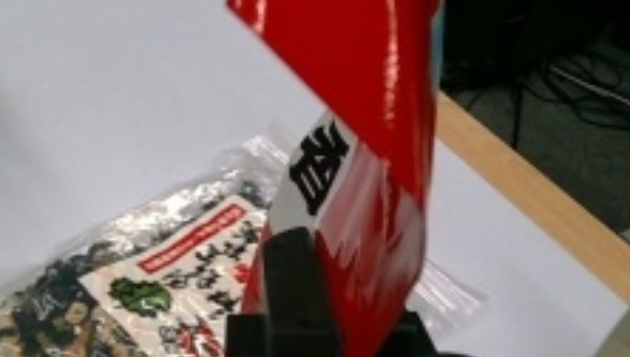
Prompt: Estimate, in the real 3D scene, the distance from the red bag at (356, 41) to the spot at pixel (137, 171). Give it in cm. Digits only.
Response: 37.9

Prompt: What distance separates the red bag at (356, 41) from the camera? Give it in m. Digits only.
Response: 0.069

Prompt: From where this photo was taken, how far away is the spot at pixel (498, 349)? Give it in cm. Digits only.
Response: 37.6

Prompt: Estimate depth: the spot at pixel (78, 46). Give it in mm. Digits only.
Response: 516

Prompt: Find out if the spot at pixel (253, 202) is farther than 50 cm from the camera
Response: No.

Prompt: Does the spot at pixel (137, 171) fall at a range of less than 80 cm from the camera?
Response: Yes.

